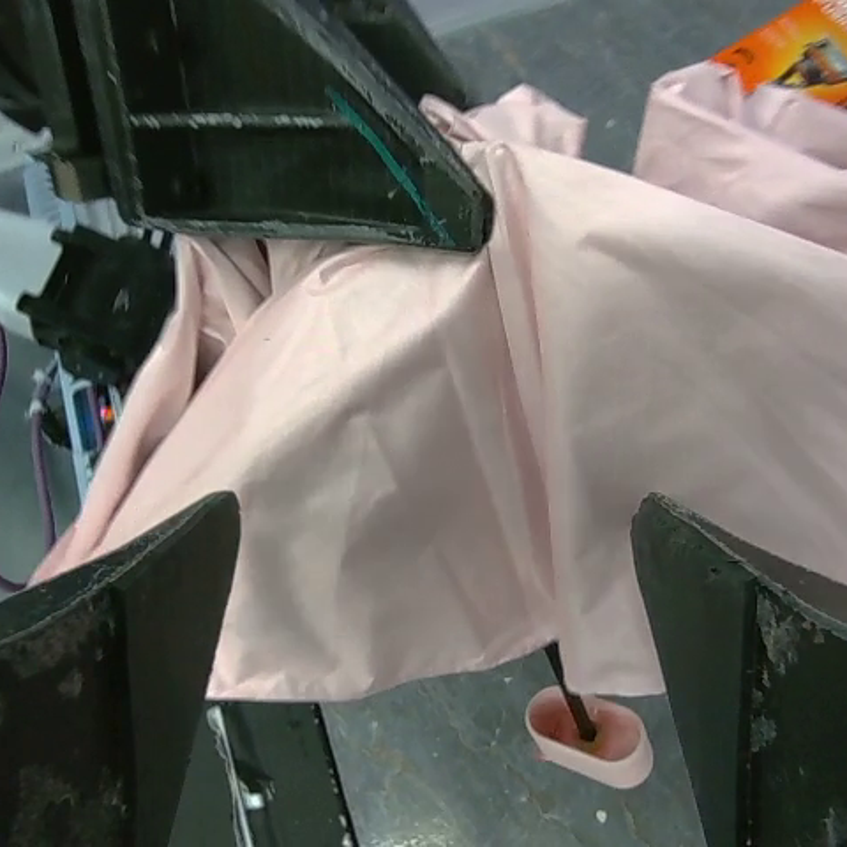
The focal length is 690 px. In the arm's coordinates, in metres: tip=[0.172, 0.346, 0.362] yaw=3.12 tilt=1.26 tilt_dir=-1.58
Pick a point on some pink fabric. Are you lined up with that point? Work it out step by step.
Pink fabric: at (440, 433)
Where the gripper would land if it went straight down: (438, 525)
Gap right in the picture ≈ 0.002 m
Gap up in the picture ≈ 0.017 m
Picture right, in the arm's axes = (cos(yaw), sin(yaw)) = (cos(3.12), sin(3.12)) = (-1.000, 0.022)
Picture up, in the arm's axes = (-sin(yaw), cos(yaw)) = (-0.022, -1.000)
Move = gap right · picture right + gap up · picture up = 0.002 · (-1.000, 0.022) + 0.017 · (-0.022, -1.000) = (-0.002, -0.017) m
Goal = tip + move = (0.172, 0.346) + (-0.002, -0.017) = (0.170, 0.329) m
Distance to move = √((-0.002)² + (-0.017)²) = 0.017 m
Lined up (within 0.02 m)? 0.017 < 0.02, so yes
